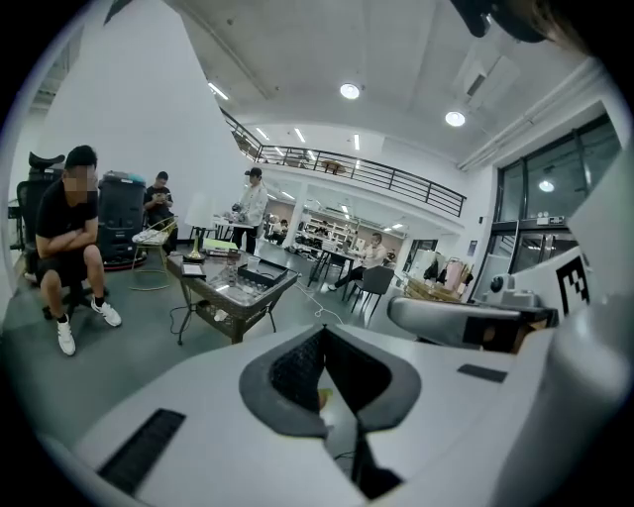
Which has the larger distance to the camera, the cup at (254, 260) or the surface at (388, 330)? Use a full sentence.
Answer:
Of the two, the cup at (254, 260) and the surface at (388, 330), the farther is the surface at (388, 330).
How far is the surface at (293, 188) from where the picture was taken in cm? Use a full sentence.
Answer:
The surface at (293, 188) lies at roughly 519 cm from the camera.
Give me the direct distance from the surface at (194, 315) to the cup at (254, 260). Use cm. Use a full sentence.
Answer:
The distance from the surface at (194, 315) to the cup at (254, 260) is 93 cm.
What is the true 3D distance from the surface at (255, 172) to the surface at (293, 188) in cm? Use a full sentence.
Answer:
distance from the surface at (255, 172) to the surface at (293, 188) is roughly 331 cm
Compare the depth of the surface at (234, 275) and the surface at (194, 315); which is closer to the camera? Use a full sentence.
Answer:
Between the surface at (234, 275) and the surface at (194, 315), the one more in the foreground is the surface at (234, 275).
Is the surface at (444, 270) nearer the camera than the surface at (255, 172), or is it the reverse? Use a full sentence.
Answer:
Between the surface at (444, 270) and the surface at (255, 172), the one more in the foreground is the surface at (255, 172).
